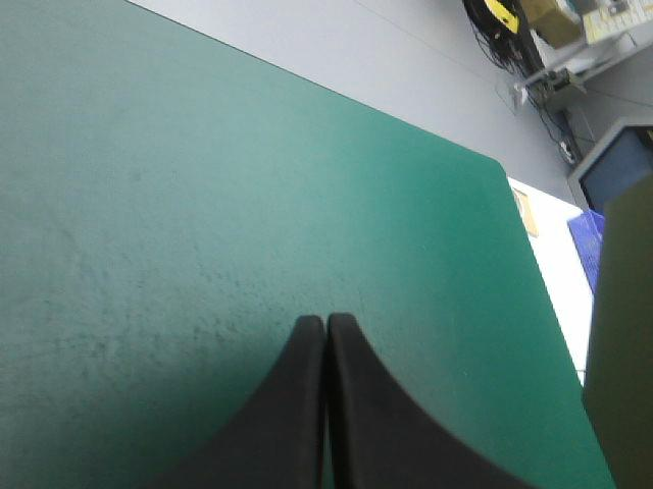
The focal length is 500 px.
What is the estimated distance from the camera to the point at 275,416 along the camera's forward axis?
7.6cm

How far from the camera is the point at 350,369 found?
0.294 feet

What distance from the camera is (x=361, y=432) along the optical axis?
0.07 metres

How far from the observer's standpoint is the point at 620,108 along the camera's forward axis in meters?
1.09

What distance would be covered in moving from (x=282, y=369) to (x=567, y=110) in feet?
4.19

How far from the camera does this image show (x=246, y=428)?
0.07 m

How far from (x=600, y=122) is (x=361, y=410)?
1.24 metres

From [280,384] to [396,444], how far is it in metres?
0.03

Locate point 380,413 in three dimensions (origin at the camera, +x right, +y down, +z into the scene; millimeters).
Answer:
(9, 29, 76)

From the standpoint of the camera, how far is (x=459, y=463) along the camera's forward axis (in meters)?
0.06

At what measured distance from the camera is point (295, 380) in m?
0.09

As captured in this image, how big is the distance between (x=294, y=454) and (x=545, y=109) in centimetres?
127.3

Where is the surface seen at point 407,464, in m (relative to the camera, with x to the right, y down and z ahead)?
(0.010, 0.030, 0.063)

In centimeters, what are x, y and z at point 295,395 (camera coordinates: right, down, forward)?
(-0.4, 2.9, 8.1)

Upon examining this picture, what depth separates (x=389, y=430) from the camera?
0.07 meters

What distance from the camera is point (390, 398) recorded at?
0.264 ft
